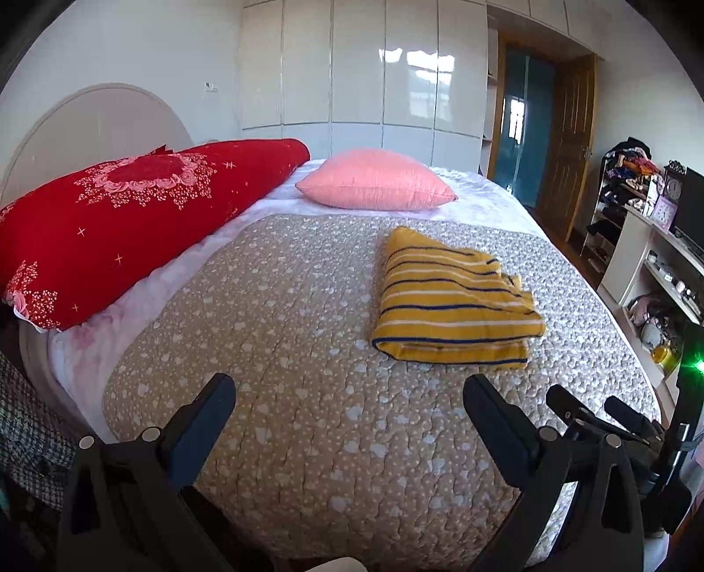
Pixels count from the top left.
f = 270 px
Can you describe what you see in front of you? I see a bedroom with a bed covered by a beige quilted bedspread, holding a long red floral bolster, a pink pillow and a folded yellow striped cloth, with glossy white cabinets, an open door and cluttered shelves beyond.
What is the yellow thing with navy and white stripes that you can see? A folded striped garment or cloth
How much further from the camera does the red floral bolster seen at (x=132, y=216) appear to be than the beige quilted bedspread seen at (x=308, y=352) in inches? 2.2 in
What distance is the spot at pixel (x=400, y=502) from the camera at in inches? 7.6 in
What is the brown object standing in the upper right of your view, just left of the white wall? It is an open wooden door.
